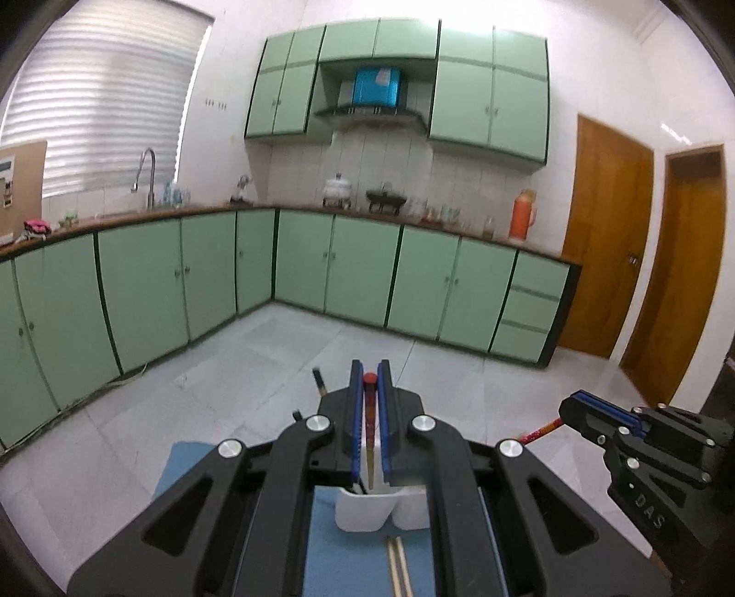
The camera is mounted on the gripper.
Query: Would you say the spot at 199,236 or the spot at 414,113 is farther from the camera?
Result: spot at 414,113
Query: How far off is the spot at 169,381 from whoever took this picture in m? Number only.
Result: 1.1
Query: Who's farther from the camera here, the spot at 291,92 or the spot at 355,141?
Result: spot at 355,141
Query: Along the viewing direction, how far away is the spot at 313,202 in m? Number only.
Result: 2.4
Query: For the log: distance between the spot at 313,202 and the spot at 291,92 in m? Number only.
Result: 1.0
